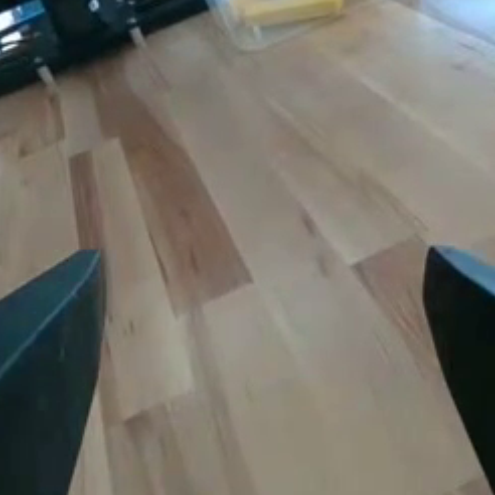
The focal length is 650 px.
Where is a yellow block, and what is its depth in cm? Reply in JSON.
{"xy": [306, 7], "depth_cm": 58.4}
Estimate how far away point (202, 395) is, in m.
0.284
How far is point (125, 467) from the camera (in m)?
0.265
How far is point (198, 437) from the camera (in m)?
0.266
